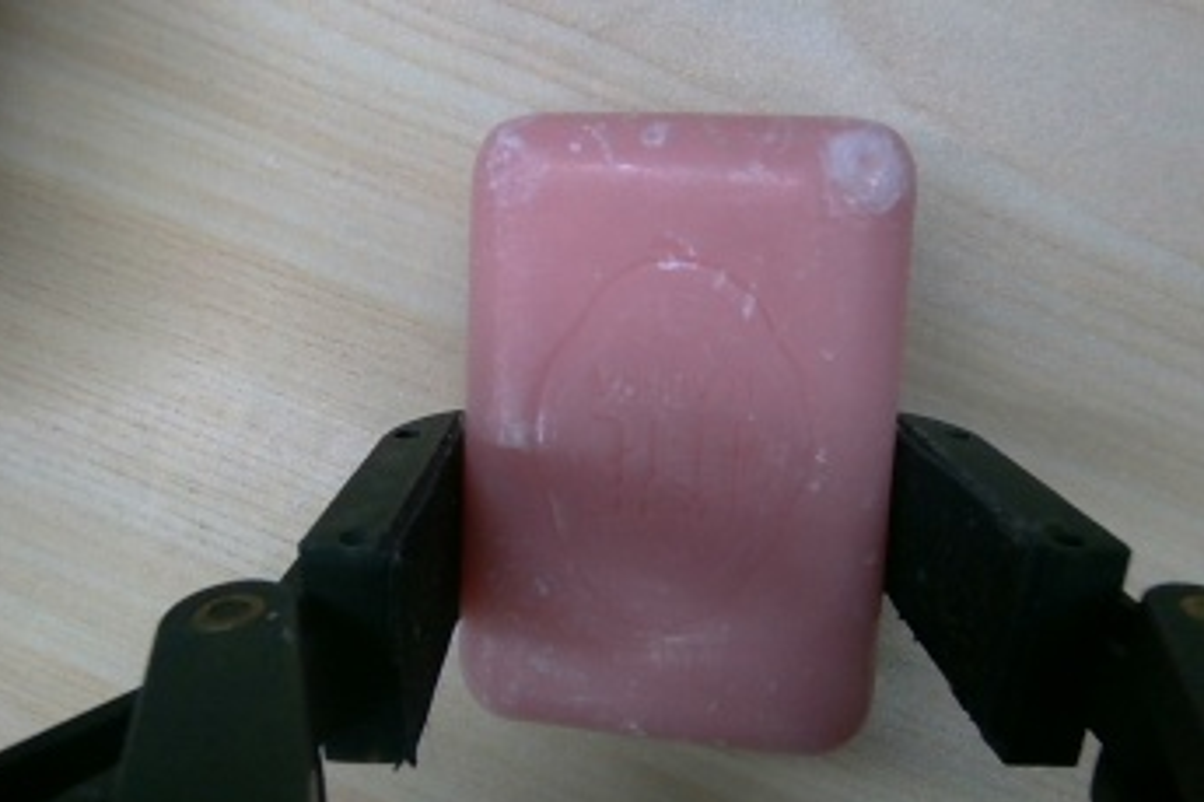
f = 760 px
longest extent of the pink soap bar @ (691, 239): 67 millimeters
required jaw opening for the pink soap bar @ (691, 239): 46 millimeters
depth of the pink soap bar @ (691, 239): 78 millimeters
